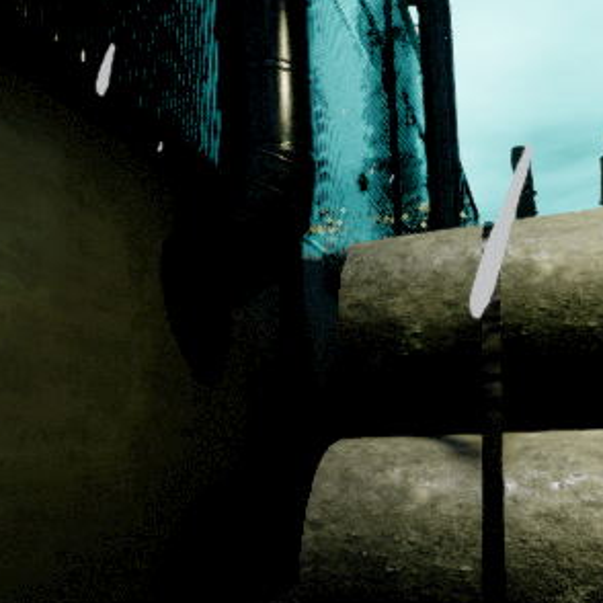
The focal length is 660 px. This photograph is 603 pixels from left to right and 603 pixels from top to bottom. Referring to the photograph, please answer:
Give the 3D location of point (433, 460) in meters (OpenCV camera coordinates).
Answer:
(0.86, 1.05, 4.18)

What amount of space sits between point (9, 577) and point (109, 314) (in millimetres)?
2376

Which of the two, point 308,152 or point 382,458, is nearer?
point 382,458

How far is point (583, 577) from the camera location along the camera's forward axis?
334 cm

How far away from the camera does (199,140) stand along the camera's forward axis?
314 inches

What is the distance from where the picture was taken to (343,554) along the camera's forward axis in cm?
382

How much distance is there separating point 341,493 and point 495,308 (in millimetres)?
1690

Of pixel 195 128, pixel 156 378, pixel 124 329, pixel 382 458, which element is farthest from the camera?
pixel 195 128

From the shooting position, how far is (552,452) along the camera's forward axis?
13.1 ft

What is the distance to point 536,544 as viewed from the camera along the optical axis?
3504 mm

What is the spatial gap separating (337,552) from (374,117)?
1459cm

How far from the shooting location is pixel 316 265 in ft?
35.8

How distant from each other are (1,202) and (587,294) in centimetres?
420

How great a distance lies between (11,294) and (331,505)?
278 centimetres

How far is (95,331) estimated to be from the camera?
5.67 m

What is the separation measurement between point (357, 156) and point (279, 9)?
27.2 feet

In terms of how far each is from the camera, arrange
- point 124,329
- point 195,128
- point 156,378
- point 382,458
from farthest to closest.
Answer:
point 195,128, point 156,378, point 124,329, point 382,458

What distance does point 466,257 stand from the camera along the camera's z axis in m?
5.05

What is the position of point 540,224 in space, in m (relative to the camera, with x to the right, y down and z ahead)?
(1.82, -0.55, 5.14)

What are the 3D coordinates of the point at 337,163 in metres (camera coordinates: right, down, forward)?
(0.70, -2.64, 13.47)

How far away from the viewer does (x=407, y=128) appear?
2218cm

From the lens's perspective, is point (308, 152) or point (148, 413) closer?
point (148, 413)
